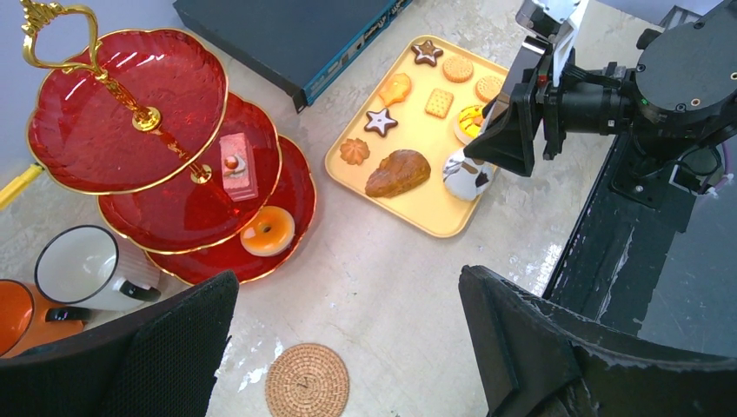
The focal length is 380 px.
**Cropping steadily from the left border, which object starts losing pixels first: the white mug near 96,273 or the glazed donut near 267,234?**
the white mug

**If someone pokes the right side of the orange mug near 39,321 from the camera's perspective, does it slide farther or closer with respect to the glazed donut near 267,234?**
farther

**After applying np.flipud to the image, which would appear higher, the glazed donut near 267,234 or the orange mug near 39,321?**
the orange mug

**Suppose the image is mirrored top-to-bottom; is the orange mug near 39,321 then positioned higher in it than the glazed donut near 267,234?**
yes

